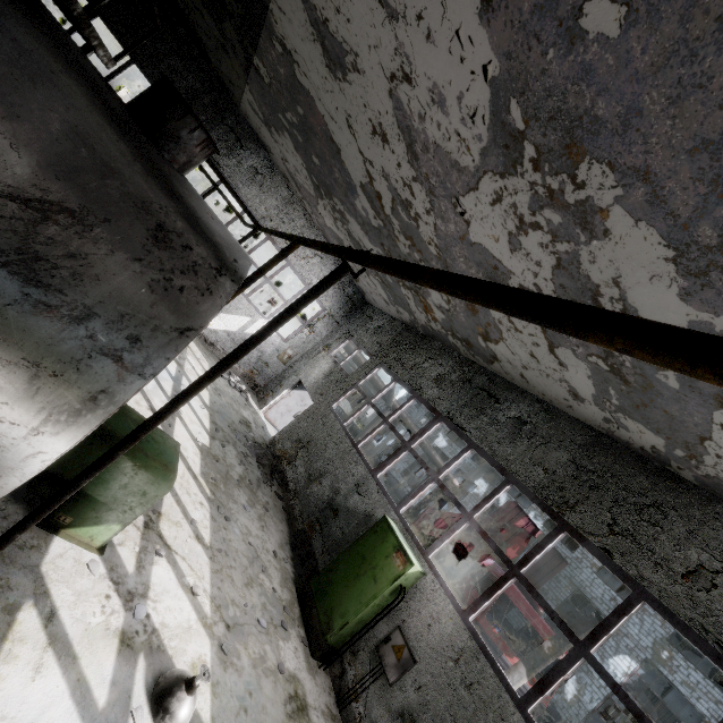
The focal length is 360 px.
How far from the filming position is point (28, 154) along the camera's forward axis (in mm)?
2268

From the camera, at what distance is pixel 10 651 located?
311 centimetres

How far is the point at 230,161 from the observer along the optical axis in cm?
1362

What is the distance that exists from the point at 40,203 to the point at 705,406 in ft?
22.4

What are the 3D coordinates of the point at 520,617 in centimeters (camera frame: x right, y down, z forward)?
(1104, 1775, 2519)

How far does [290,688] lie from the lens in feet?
18.4

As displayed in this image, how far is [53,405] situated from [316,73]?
23.7 ft

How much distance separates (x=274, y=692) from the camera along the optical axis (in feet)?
17.3

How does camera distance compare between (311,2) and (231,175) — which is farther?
(231,175)

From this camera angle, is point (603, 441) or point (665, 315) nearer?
point (665, 315)

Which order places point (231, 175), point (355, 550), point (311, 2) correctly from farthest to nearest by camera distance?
point (231, 175), point (355, 550), point (311, 2)

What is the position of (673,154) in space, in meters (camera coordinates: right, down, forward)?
(2.54, -1.68, 2.96)

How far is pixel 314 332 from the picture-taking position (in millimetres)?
17249

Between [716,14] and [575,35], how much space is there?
3.20 feet

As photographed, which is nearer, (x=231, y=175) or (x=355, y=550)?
(x=355, y=550)

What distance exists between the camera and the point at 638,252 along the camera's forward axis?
381 centimetres

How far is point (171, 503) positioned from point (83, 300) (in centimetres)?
502

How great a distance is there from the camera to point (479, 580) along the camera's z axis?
36.2 feet

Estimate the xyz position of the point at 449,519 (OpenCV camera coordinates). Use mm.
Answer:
(4095, 7393, 16955)

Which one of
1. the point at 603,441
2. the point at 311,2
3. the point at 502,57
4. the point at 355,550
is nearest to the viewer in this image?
the point at 502,57

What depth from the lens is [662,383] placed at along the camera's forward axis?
15.9ft

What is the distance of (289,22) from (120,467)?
7.62m

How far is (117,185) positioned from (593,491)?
7924mm
